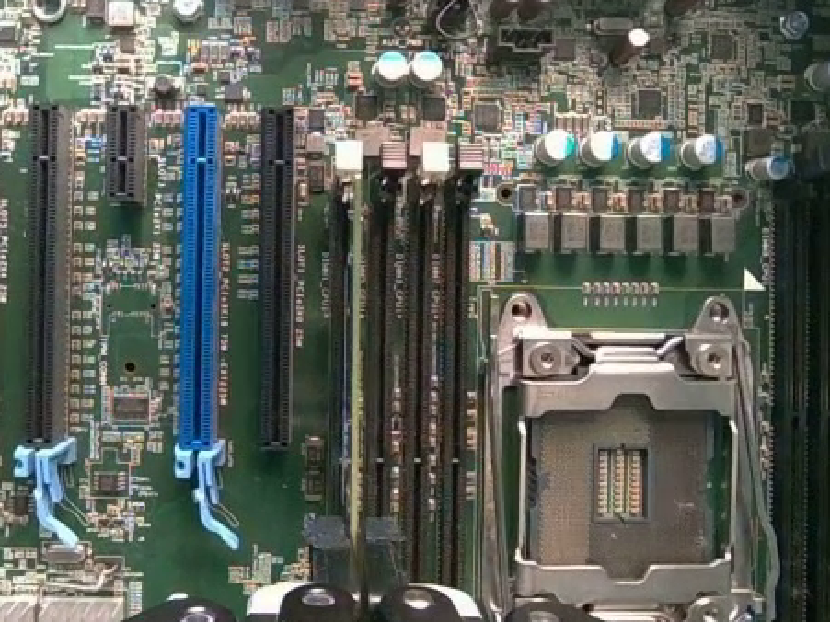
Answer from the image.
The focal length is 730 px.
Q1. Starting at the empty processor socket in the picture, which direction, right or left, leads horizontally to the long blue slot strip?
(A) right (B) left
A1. (B) left

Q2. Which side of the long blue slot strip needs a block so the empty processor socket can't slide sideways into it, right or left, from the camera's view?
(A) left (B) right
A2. (B) right

